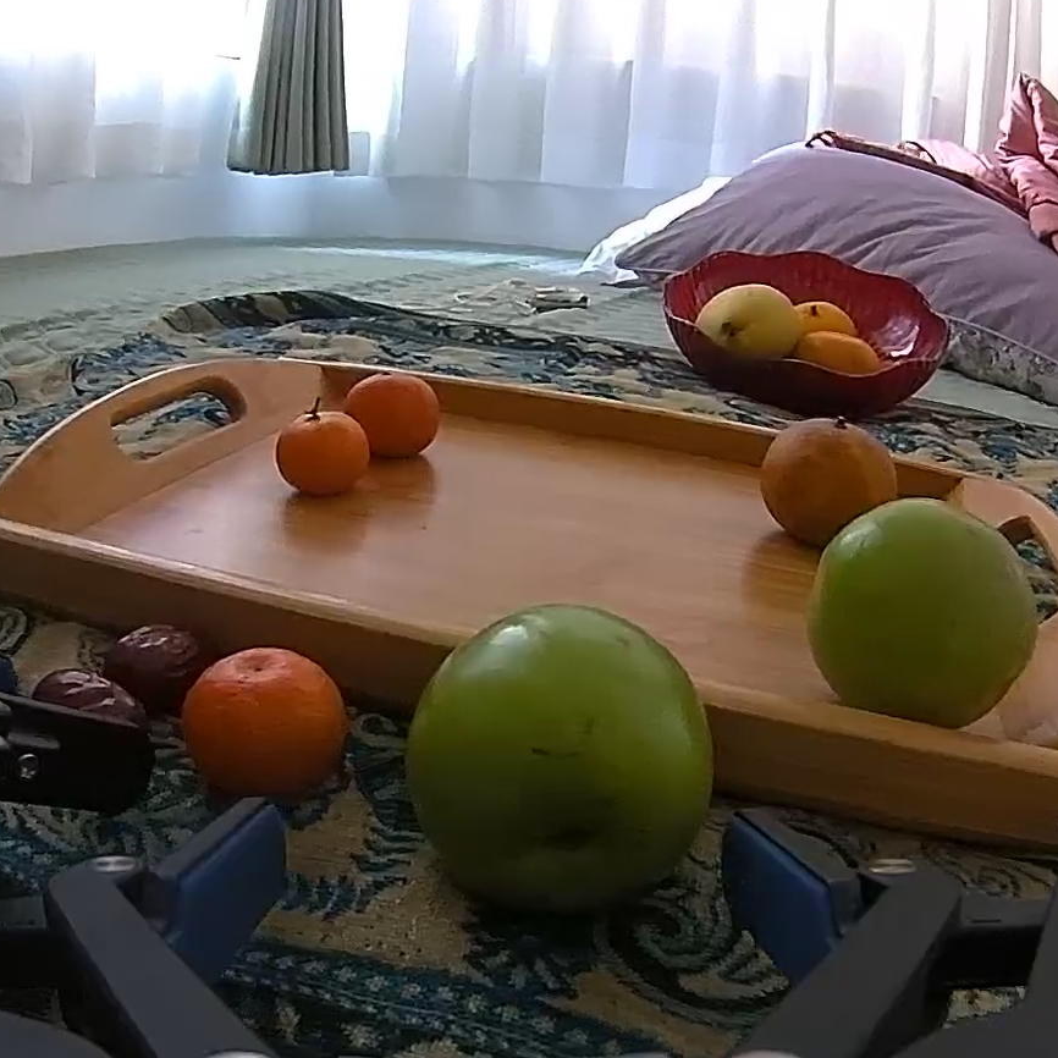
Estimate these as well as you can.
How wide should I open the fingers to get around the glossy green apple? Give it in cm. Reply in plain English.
Approximately 5.4 cm.

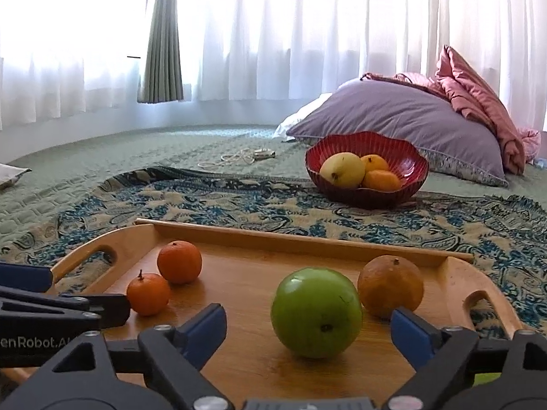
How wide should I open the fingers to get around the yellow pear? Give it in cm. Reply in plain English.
Approximately 6.9 cm.

